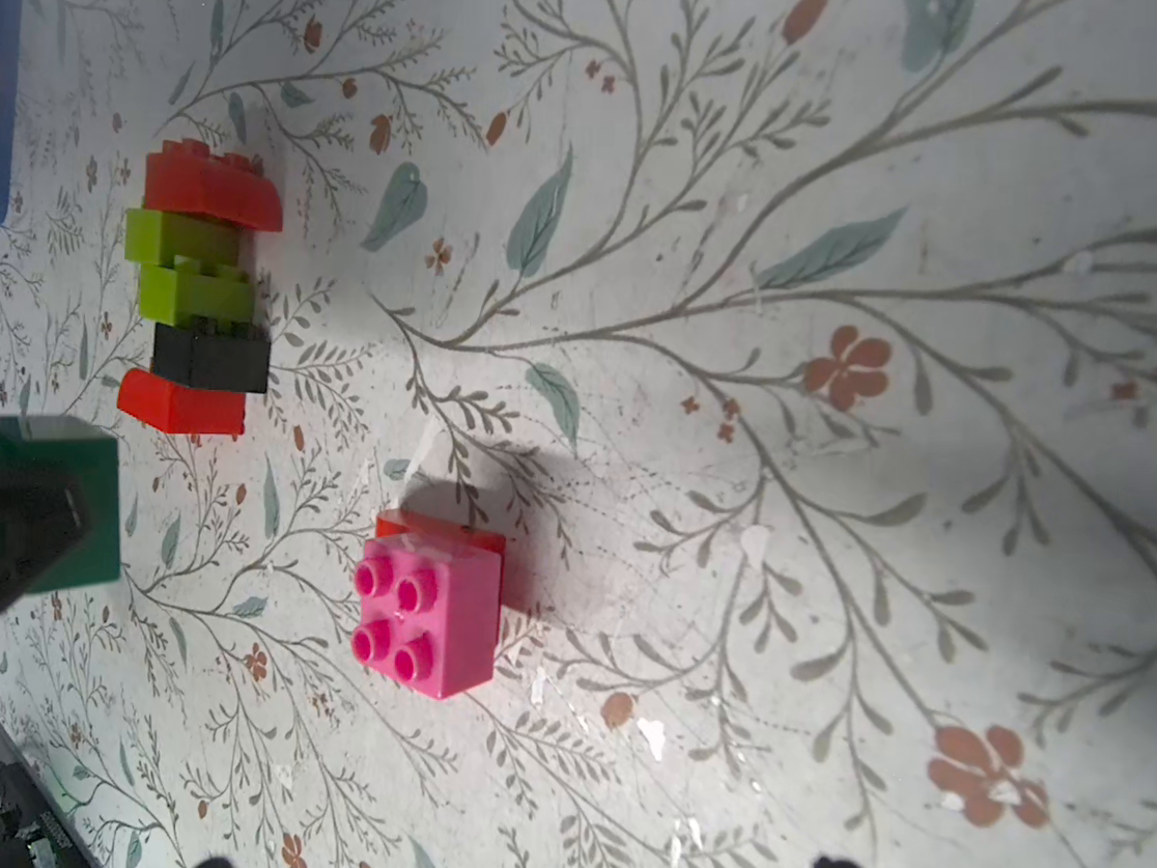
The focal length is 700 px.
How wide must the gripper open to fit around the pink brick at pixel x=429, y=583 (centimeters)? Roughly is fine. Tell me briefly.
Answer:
It's about 4 centimeters across.
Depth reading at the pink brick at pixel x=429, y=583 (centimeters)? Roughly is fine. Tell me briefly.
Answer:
Close to 17 centimeters.
